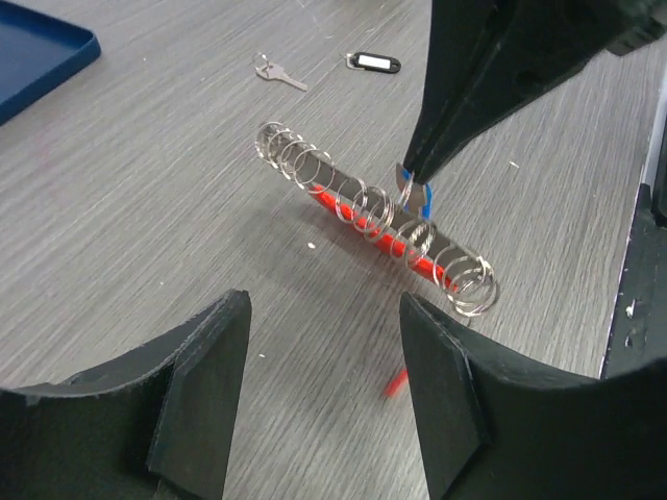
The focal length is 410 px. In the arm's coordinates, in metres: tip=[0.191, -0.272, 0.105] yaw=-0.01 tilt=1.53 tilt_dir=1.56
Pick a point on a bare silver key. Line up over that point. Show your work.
Bare silver key: pixel (272, 72)
Spot straight below the gripper: (320, 384)
Offset right in the picture ≈ -0.049 m
Offset up in the picture ≈ 0.282 m
Picture right, in the arm's axes = (cos(yaw), sin(yaw)) = (cos(-0.01), sin(-0.01)) = (1.000, -0.010)
Picture up, in the arm's axes = (-sin(yaw), cos(yaw)) = (0.010, 1.000)
Move = offset right · picture right + offset up · picture up = -0.049 · (1.000, -0.010) + 0.282 · (0.010, 1.000) = (-0.046, 0.282) m
Target = tip + move = (0.191, -0.272) + (-0.046, 0.282) = (0.145, 0.010) m
Distance to move = √((-0.046)² + 0.282²) = 0.286 m
Lined up to begin with (within 0.02 m)? 0.286 ≥ 0.02, so no
